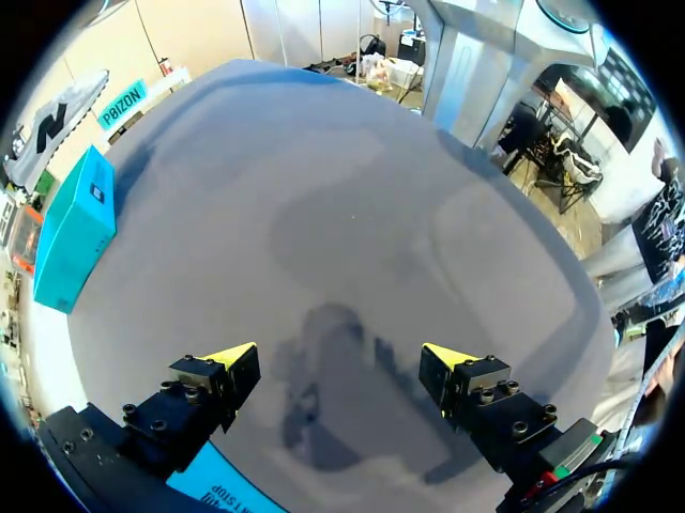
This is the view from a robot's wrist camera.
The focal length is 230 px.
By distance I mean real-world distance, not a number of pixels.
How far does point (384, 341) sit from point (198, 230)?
11.8 inches.

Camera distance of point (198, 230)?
11.4 inches.

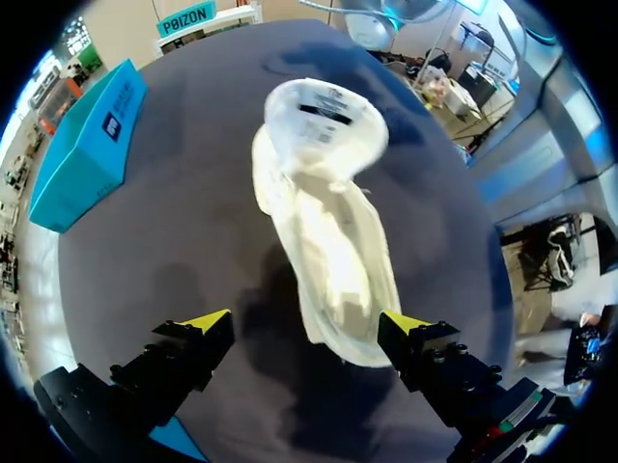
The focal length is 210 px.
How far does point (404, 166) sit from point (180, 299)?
14.9 inches.

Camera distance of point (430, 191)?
10.8 inches.

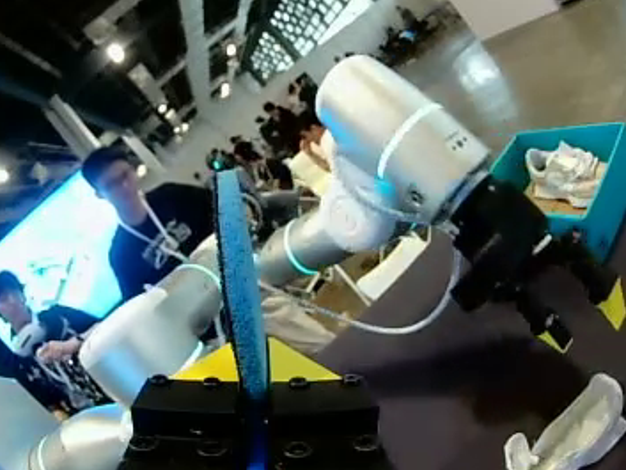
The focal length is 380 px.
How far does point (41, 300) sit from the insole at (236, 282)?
75.3 inches.

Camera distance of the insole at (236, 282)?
3.9 inches.

